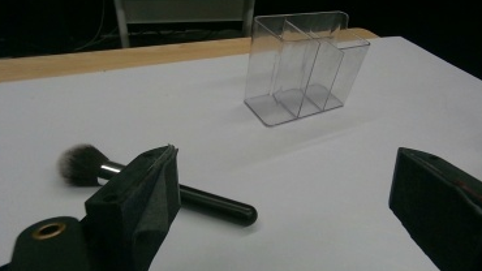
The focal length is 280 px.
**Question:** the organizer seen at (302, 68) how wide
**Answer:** 13.2 cm

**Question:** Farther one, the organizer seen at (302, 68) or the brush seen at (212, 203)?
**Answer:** the organizer

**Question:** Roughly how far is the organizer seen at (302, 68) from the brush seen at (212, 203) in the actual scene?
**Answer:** 16.2 cm

